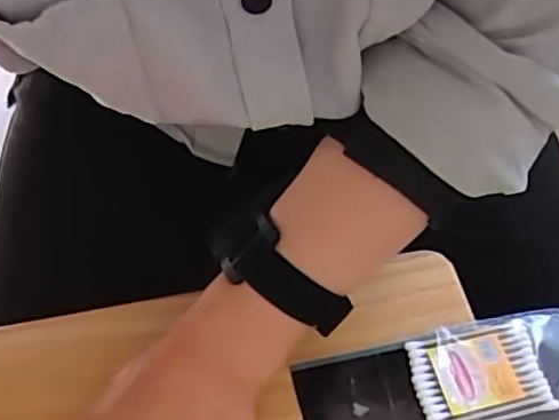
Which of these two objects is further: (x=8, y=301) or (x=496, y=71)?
(x=8, y=301)

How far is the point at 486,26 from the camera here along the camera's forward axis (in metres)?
0.271

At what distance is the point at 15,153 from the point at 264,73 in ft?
0.866

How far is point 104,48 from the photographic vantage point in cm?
24.0

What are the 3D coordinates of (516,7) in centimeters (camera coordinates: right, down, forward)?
(9.5, -8.1, 26.1)

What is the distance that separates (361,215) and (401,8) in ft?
0.374

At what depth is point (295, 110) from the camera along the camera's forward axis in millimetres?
298

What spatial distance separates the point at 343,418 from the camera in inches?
14.10

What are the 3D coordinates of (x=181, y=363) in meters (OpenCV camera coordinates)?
(-0.049, 0.076, 0.327)

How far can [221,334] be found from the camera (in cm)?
32.3

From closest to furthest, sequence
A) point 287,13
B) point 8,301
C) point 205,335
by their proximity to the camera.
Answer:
1. point 287,13
2. point 205,335
3. point 8,301

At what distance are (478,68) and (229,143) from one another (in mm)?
194

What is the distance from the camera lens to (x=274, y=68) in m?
0.286

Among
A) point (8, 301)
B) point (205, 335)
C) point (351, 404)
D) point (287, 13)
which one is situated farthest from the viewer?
point (8, 301)

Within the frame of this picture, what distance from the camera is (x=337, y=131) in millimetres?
310

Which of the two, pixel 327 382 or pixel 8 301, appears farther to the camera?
pixel 8 301

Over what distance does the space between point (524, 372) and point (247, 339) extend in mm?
164

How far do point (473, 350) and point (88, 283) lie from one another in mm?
279

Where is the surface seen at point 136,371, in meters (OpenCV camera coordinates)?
(-0.074, 0.084, 0.340)

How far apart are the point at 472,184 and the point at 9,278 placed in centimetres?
33.4

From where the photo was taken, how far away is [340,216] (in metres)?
0.335

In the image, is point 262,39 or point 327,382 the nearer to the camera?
point 262,39

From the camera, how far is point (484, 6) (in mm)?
266
